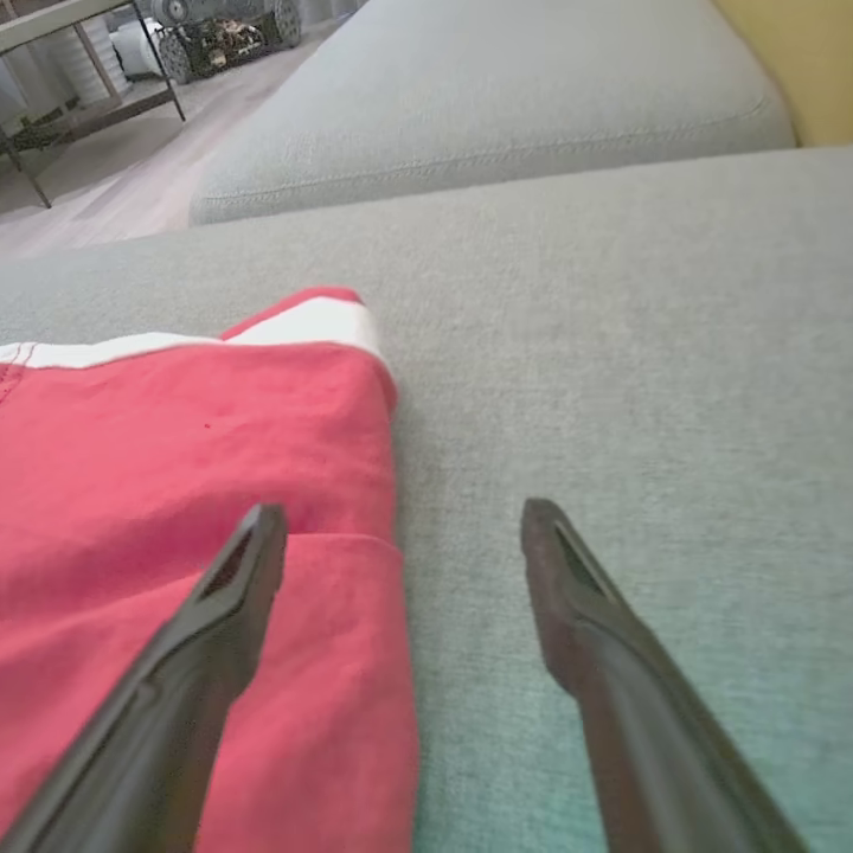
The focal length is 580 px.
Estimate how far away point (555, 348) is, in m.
0.205
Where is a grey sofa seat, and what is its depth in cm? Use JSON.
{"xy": [469, 93], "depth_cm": 51.3}
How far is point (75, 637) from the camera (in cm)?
12.4
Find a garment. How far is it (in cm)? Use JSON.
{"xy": [27, 537], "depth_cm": 13.6}
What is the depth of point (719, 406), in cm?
17.2
